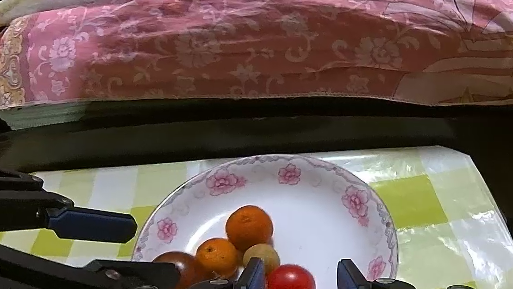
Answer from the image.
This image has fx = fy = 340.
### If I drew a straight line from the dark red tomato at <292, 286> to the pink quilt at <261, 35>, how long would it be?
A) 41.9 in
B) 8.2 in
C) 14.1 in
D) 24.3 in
B) 8.2 in

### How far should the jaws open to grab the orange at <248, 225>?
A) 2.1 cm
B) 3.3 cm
B) 3.3 cm

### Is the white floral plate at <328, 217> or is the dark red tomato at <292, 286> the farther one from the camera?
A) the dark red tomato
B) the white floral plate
B) the white floral plate

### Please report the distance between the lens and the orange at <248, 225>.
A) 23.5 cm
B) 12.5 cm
A) 23.5 cm

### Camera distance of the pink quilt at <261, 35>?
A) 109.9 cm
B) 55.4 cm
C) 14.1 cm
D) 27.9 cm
D) 27.9 cm

